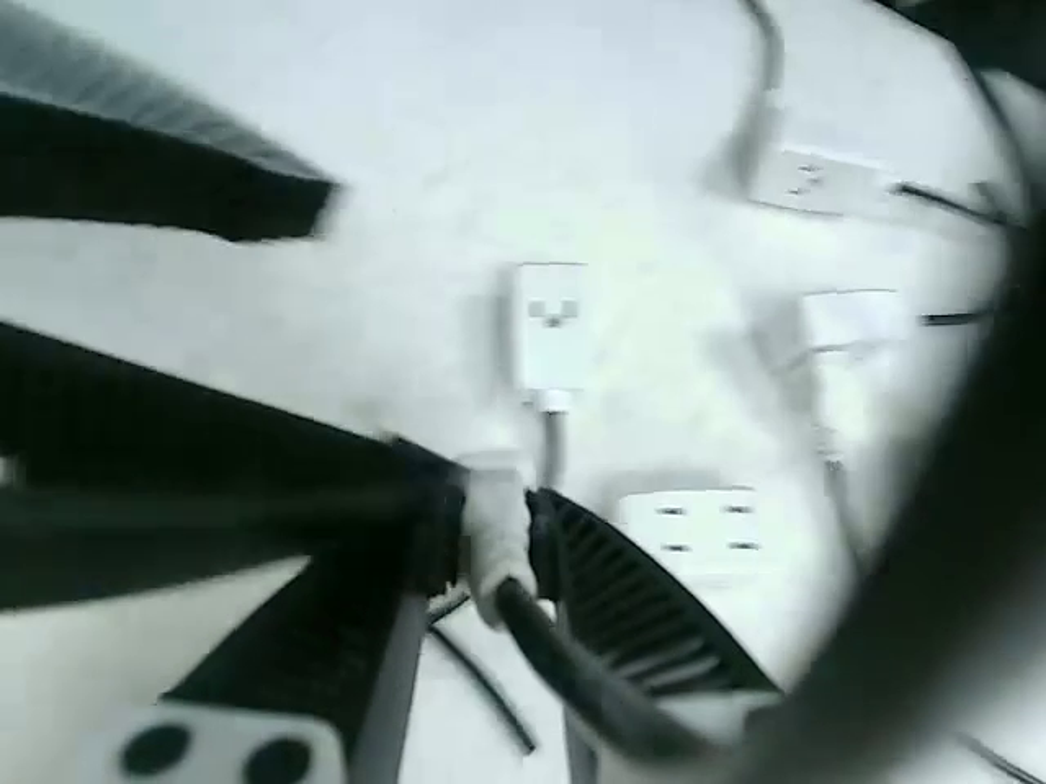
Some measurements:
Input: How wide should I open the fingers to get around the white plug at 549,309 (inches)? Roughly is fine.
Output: 1
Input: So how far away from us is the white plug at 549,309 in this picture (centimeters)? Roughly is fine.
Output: 28
